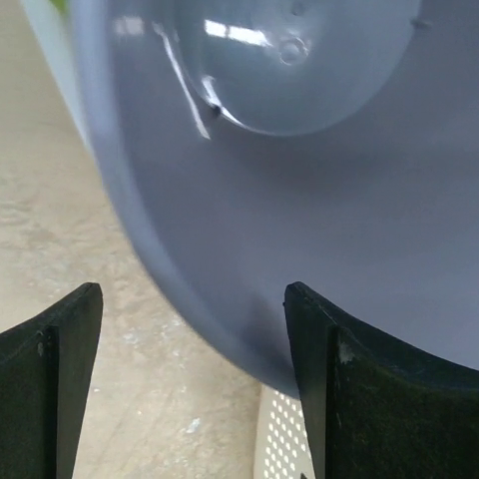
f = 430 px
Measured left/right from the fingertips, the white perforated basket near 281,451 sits 7.3cm to the right.
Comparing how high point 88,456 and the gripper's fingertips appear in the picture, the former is lower.
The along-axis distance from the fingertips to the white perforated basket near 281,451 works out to 1.0cm.
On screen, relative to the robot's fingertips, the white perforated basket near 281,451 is lower.
